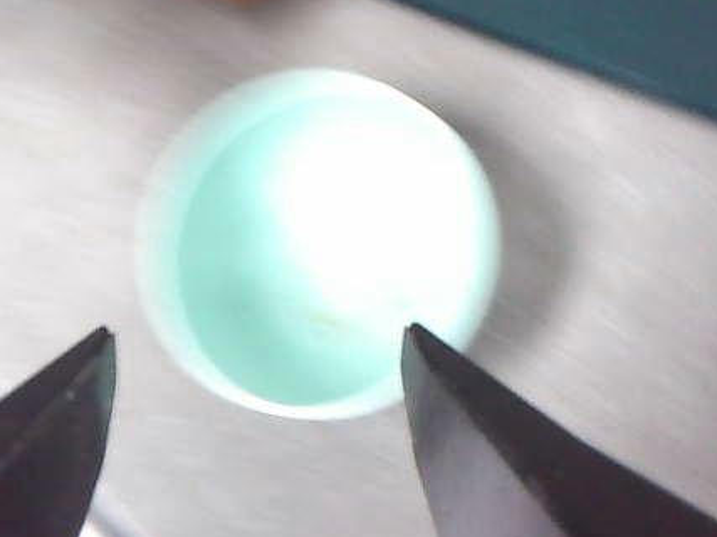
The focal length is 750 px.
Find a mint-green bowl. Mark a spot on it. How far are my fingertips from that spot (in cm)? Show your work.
Where the fingertips would meet: pixel (261, 350), depth ≈ 12.3 cm
Mint-green bowl: pixel (318, 217), depth ≈ 32.1 cm
Forward = object depth − fingertip depth = 32.1 − 12.3 = 19.8 cm
Right of the fingertips ≈ 2.6 cm
Down from the fingertips ≈ -0.9 cm
Straight-line distance = √(forward² + right² + down²) = √(19.8² + 2.6² + (-0.9)²) = 20.0 cm
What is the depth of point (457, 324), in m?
0.28
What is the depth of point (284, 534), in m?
0.28
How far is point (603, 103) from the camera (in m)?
0.29
